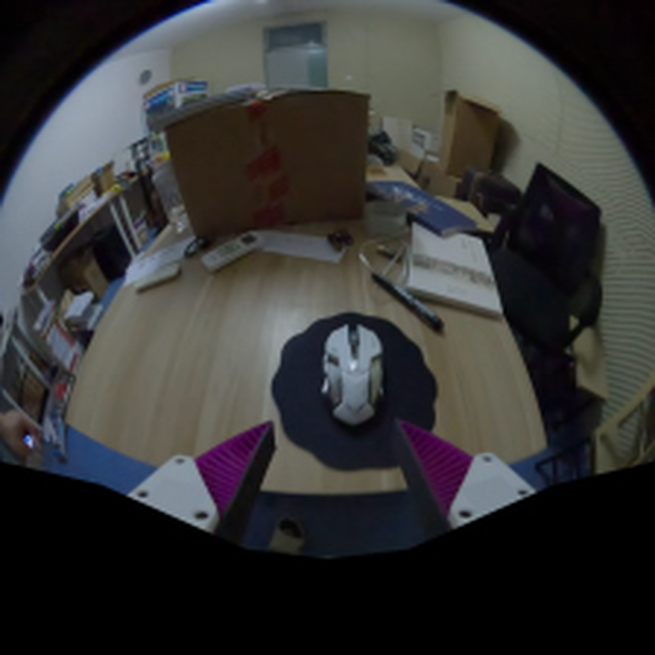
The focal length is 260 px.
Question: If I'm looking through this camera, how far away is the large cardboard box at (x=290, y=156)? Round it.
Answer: approx. 42 centimetres

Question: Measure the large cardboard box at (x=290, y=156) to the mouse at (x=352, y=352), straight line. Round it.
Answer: approx. 41 centimetres

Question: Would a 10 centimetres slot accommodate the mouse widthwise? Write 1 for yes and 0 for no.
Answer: 1

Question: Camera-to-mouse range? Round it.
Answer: approx. 29 centimetres

